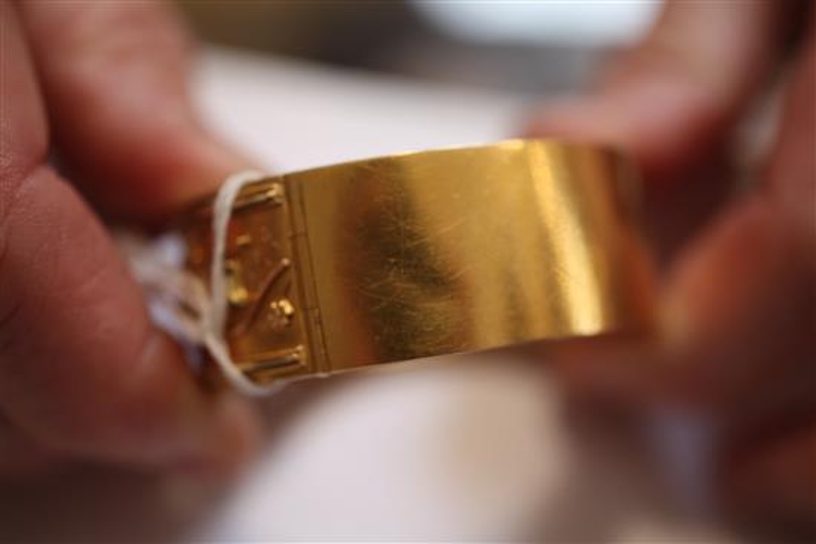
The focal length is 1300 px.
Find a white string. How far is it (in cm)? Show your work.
Pixel: (189, 292)
Edge pixels: (221, 186), (239, 390)
Size in pixels = √((239 - 221)² + (390 - 186)²) = 205 px
Actual size ≈ 2.9 cm
Distance from the camera = focal length · actual size / size in pixels = 1300 · 2.9 / 205 = 18.4 cm
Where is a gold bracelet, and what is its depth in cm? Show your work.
Pixel: (426, 257)
Edge pixels: (190, 270), (635, 230)
Size in pixels = √((635 - 190)² + (270 - 230)²) = 447 px
Actual size ≈ 5.6 cm
Distance from the camera = focal length · actual size / size in pixels = 1300 · 5.6 / 447 = 16.3 cm
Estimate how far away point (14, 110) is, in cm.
16.0
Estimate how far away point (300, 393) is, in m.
0.22
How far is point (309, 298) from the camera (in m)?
0.16
